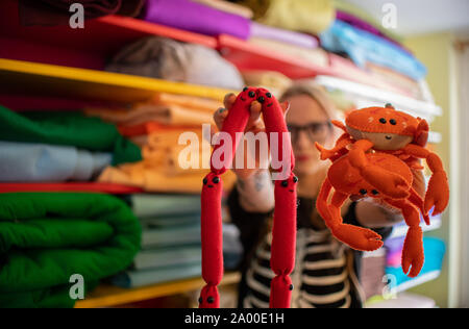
Q1. What is the maximum extent of the eyeglasses?
A1. ~0.12 meters

Q2. How much distance lies between the woman at [314, 236] and the eyeglasses at [311, 130], point to point?
A2. ~0.45 meters

